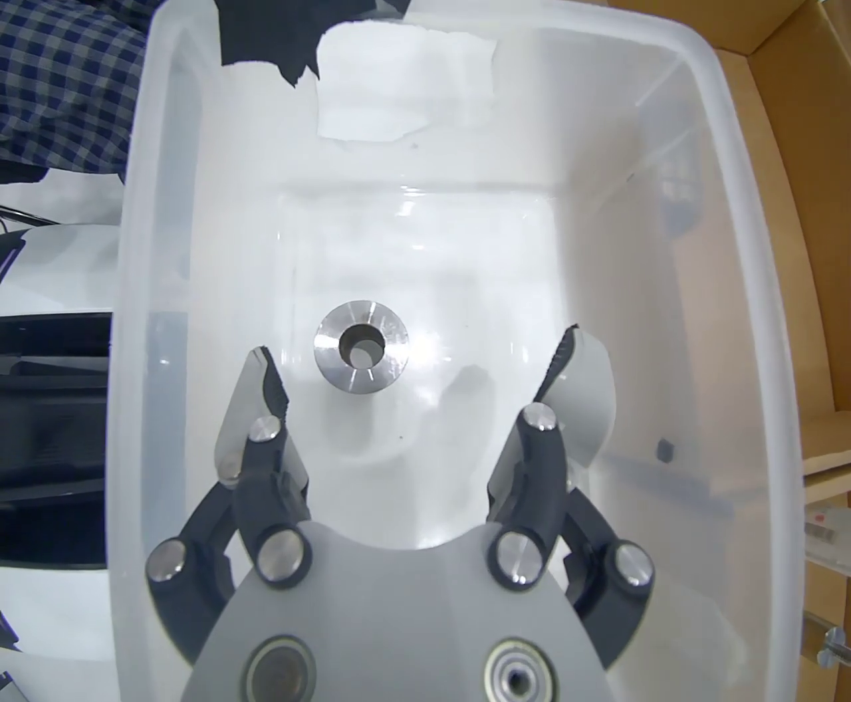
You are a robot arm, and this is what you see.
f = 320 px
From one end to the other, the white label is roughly 0.070 meters.
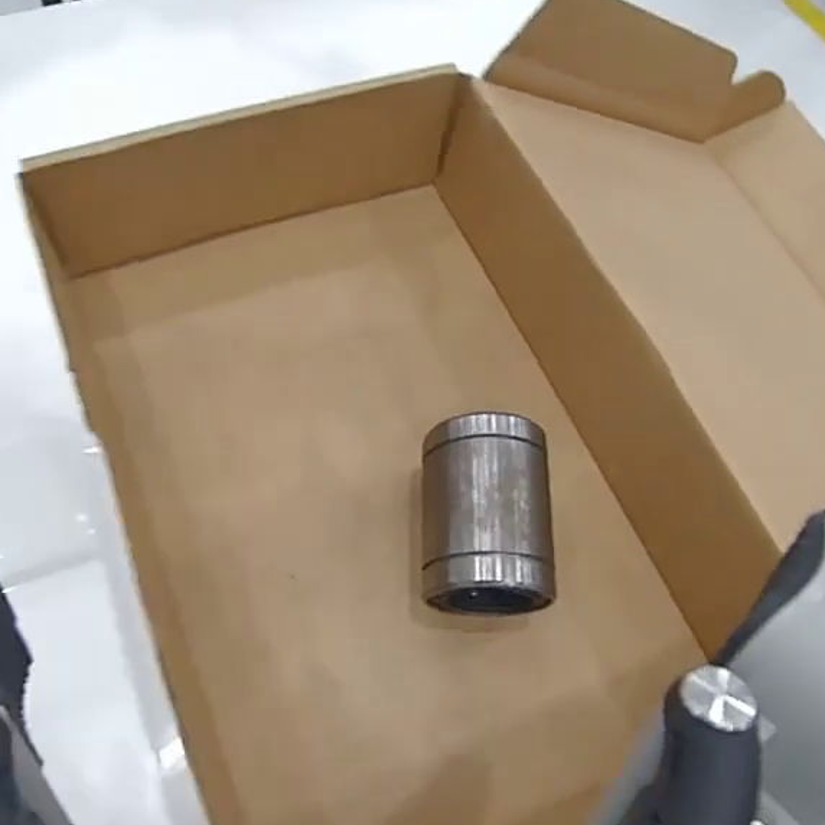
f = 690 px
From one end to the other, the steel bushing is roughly 0.081 meters.
